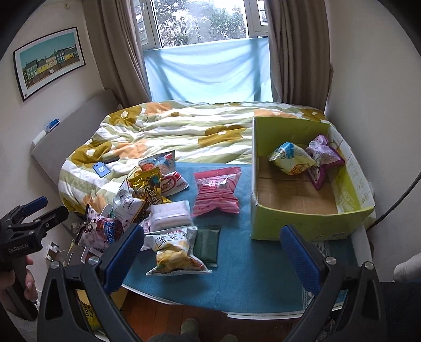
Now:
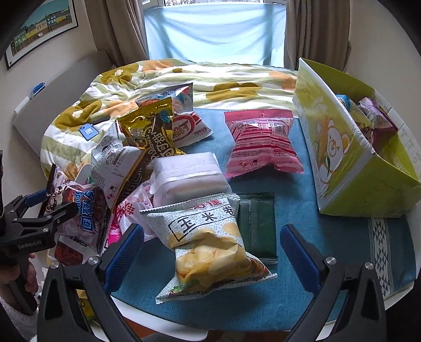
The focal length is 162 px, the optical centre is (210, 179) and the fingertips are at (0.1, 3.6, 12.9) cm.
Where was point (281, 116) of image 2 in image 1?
[231, 173]
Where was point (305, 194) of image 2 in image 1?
[243, 225]
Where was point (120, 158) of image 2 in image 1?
[131, 205]
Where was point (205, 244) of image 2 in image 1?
[169, 249]
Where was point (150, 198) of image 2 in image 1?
[148, 228]
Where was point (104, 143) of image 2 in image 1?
[120, 193]
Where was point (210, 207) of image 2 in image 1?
[175, 233]
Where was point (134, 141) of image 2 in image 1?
[138, 194]
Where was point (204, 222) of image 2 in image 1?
[170, 239]
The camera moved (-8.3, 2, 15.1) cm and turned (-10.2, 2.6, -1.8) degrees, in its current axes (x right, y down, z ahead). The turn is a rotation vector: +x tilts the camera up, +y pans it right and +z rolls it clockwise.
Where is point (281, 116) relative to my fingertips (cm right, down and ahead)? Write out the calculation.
In image 1: (231, 173)
Lens distortion: too large to triangulate
Estimated depth: about 23.1 cm
Right of the camera: about 11.6 cm
Down from the camera: about -10.4 cm
From the fingertips = (right, down, depth) - fingertips = (11.6, -10.4, 23.1) - (0.1, 3.6, 12.9) = (11.5, -14.0, 10.2) cm
Is that point where the fingertips would close? no
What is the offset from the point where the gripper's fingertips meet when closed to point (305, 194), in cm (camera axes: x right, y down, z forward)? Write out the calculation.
In image 1: (243, 225)
Lens distortion: too large to triangulate
Estimated depth: about 20.8 cm
Right of the camera: about 13.9 cm
Down from the camera: about 2.1 cm
From the fingertips = (right, down, depth) - fingertips = (13.9, 2.1, 20.8) - (0.1, 3.6, 12.9) = (13.8, -1.5, 7.9) cm
Is that point where the fingertips would close? no
